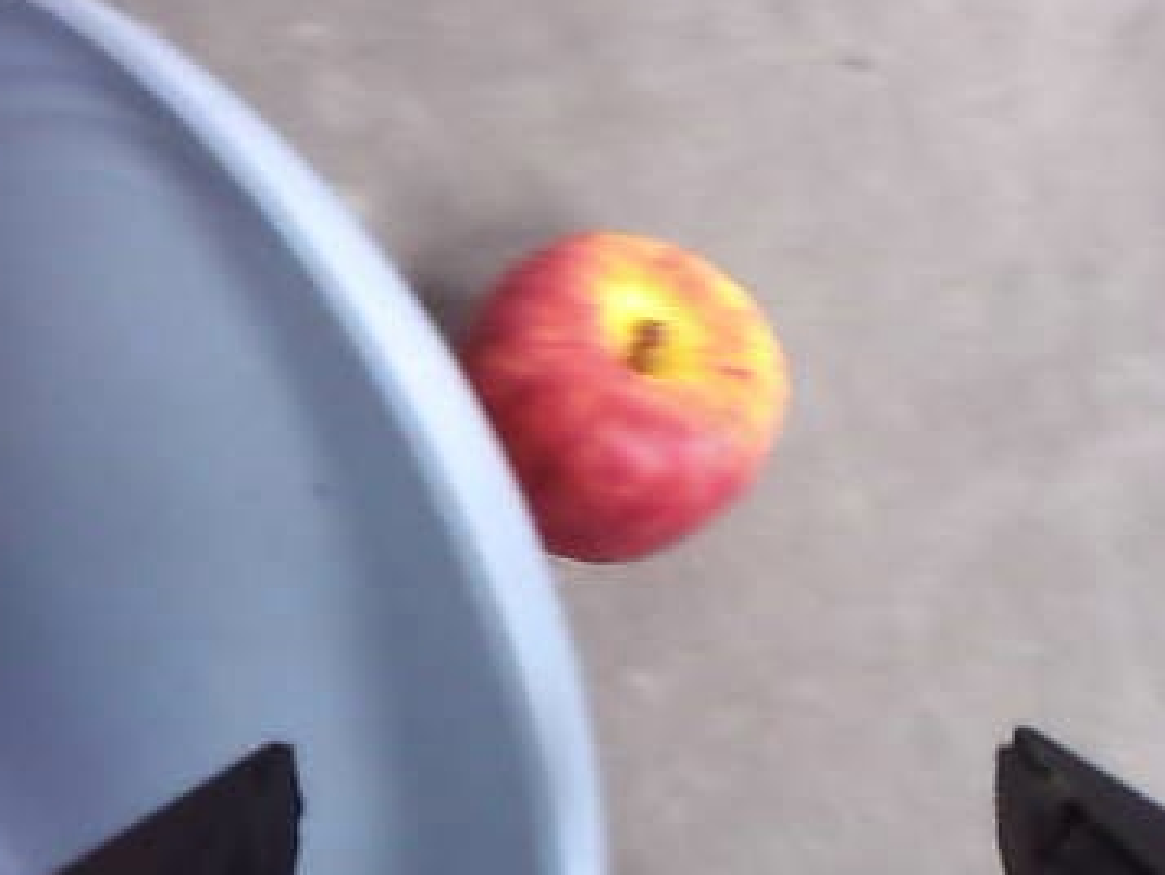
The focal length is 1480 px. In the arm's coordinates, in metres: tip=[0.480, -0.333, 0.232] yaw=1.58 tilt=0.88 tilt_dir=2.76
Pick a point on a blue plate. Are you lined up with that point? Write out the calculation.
Blue plate: at (76, 550)
Where the gripper would land if it went straight down: (516, 858)
Offset right in the picture ≈ -0.047 m
Offset up in the picture ≈ 0.055 m
Picture right, in the arm's axes = (cos(yaw), sin(yaw)) = (cos(1.58), sin(1.58)) = (-0.009, 1.000)
Picture up, in the arm's axes = (-sin(yaw), cos(yaw)) = (-1.000, -0.009)
Move = offset right * picture right + offset up * picture up = -0.047 * (-0.009, 1.000) + 0.055 * (-1.000, -0.009) = (-0.055, -0.047) m
Goal = tip + move = (0.480, -0.333) + (-0.055, -0.047) = (0.425, -0.380) m
Distance to move = sqrt((-0.055)^2 + (-0.047)^2) = 0.072 m
Lined up (within 0.02 m)? 0.072 >= 0.02, so no
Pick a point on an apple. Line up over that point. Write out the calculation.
Apple: at (628, 393)
Where the gripper would land if it went straight down: (516, 858)
Offset right in the picture ≈ 0.061 m
Offset up in the picture ≈ 0.126 m
Picture right, in the arm's axes = (cos(yaw), sin(yaw)) = (cos(1.58), sin(1.58)) = (-0.009, 1.000)
Picture up, in the arm's axes = (-sin(yaw), cos(yaw)) = (-1.000, -0.009)
Move = offset right * picture right + offset up * picture up = 0.061 * (-0.009, 1.000) + 0.126 * (-1.000, -0.009) = (-0.127, 0.060) m
Goal = tip + move = (0.480, -0.333) + (-0.127, 0.060) = (0.353, -0.273) m
Distance to move = sqrt((-0.127)^2 + 0.060^2) = 0.140 m
Already lined up (within 0.02 m)? 0.140 >= 0.02, so no
